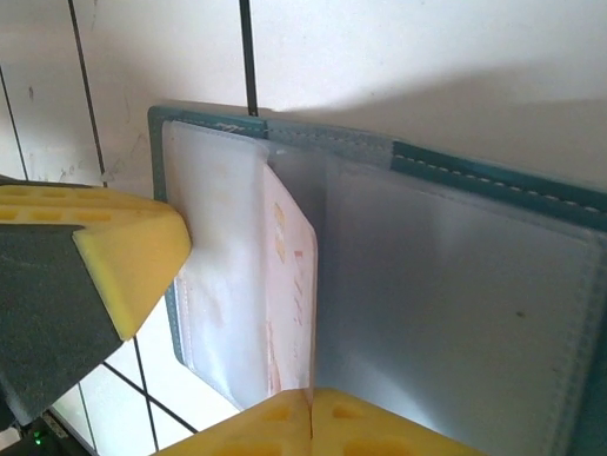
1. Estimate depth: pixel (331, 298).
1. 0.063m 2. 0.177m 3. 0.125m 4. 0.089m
3.
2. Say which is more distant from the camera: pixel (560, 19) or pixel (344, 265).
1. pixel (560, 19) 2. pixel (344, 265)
2.
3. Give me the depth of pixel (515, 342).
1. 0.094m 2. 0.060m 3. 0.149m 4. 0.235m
1.
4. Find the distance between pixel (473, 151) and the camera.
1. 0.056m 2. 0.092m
2.
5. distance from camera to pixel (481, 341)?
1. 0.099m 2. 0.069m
1.
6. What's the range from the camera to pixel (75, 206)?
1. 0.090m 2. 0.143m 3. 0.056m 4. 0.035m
2.
